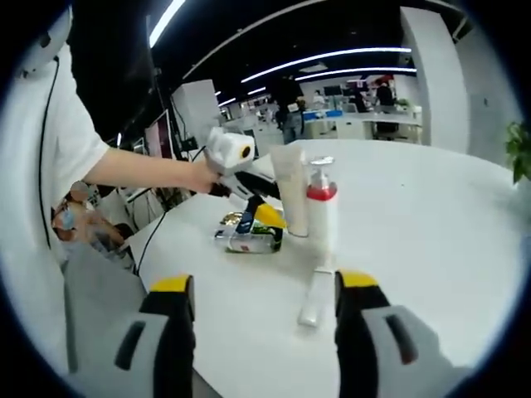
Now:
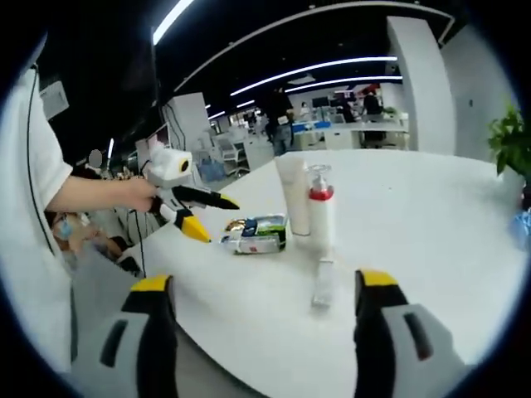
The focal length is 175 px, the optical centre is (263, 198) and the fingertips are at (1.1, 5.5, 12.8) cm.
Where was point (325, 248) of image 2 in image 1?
[324, 252]
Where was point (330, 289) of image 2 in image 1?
[324, 304]
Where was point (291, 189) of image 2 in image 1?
[288, 183]
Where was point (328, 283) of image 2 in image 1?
[322, 297]
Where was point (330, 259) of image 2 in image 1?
[328, 269]
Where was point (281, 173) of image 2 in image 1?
[276, 166]
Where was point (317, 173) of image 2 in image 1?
[316, 168]
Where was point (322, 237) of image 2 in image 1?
[320, 240]
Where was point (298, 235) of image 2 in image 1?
[294, 236]
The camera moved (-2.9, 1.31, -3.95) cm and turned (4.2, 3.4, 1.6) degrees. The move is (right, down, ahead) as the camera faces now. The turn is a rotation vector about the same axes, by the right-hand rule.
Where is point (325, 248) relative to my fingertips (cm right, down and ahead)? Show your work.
In image 1: (324, 252)
Lens distortion: small
With the camera's turn undone = (324, 252) rotated by (-4.2, -3.4, -1.6) degrees = (316, 264)
Shift in y = 264 - 248 = 16 px
Pixels from centre = 264 - 198 = 66 px
Depth = (focal length * move down - pixels from centre * move ahead) / shift = (175 * 1.31 - 66 * (-3.95)) / 16 = (229.25 - (-260.7)) / 16 = 489.95 / 16 = 30.6 cm
Right of the camera ≈ 11.7 cm
Down from the camera ≈ 9.4 cm
Offset = (right, down, depth) - fingertips = (11.7, 9.4, 30.6) - (1.1, 5.5, 12.8) = (10.6, 3.9, 17.8) cm
Between the fingers? no
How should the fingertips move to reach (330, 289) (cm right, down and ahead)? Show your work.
In image 1: (324, 304)
Lens distortion: too large to triangulate
Depth ≈ 20.8 cm
Right of the camera ≈ 9.4 cm
Down from the camera ≈ 12.8 cm
Offset = (right, down, depth) - fingertips = (9.4, 12.8, 20.8) - (1.1, 5.5, 12.8) = (8.3, 7.3, 8.0) cm
Between the fingers? no
